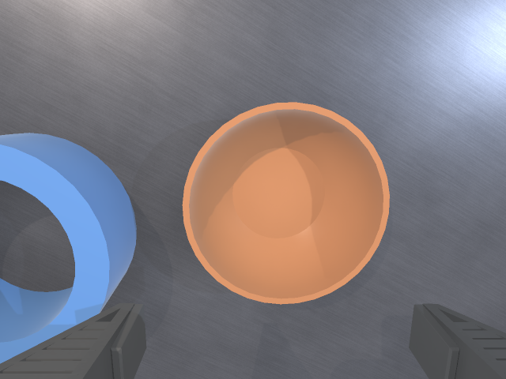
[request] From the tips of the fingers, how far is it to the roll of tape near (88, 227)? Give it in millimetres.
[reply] 98 millimeters
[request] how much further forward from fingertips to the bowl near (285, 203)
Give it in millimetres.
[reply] 108 millimeters
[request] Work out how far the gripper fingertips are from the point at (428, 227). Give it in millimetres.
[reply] 152 millimeters
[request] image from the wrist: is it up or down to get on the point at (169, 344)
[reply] Down
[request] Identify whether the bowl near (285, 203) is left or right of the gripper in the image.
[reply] Right
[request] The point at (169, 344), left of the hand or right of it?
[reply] Left
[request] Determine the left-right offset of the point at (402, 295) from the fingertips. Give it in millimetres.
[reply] Right by 86 millimeters
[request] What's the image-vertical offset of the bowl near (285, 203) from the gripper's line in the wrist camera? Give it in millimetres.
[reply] Up by 5 millimeters
